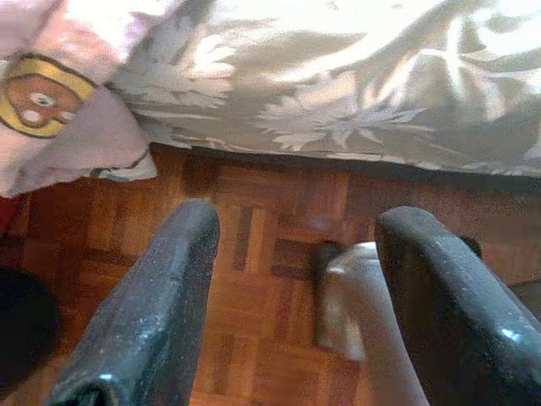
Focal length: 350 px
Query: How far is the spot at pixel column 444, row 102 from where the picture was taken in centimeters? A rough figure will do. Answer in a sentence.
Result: I'd estimate 26 centimeters.
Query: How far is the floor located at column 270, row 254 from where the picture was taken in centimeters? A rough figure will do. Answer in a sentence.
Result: I'd estimate 68 centimeters.
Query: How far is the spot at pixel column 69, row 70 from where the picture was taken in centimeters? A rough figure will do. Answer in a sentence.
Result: I'd estimate 23 centimeters.
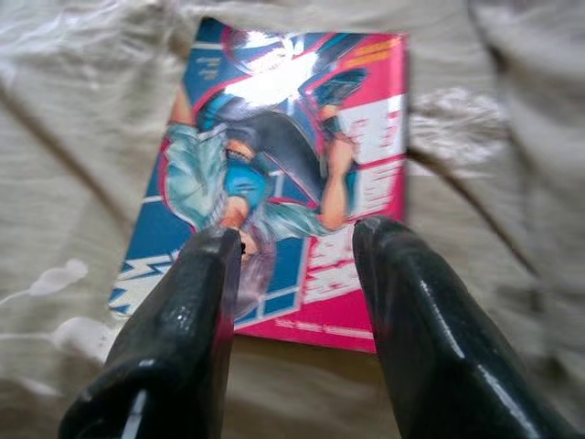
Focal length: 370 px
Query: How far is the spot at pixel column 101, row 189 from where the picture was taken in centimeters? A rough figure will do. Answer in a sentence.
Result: I'd estimate 23 centimeters.
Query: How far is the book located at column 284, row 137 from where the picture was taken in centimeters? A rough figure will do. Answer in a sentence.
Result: I'd estimate 22 centimeters.
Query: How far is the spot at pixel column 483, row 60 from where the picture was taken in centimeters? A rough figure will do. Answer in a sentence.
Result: I'd estimate 23 centimeters.
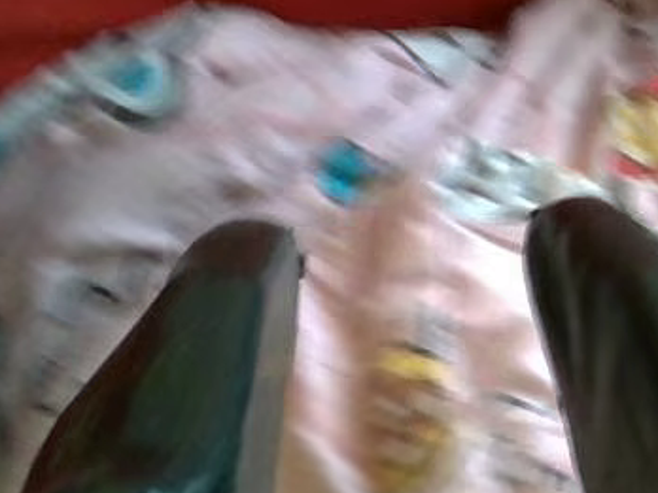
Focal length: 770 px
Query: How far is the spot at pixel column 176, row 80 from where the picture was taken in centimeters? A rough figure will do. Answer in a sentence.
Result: I'd estimate 48 centimeters.
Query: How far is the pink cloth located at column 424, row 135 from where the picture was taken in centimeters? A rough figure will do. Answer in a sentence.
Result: I'd estimate 49 centimeters.
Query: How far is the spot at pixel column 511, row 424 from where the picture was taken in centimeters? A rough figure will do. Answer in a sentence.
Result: I'd estimate 33 centimeters.
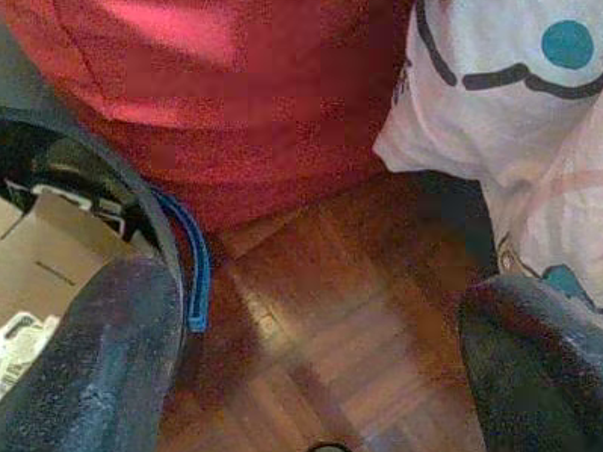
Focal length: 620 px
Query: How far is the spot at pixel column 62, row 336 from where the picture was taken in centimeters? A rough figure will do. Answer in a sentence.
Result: I'd estimate 7 centimeters.
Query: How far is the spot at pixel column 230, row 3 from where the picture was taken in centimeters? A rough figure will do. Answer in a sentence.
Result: I'd estimate 36 centimeters.
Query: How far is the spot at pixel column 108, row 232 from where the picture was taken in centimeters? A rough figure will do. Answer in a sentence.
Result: I'd estimate 51 centimeters.
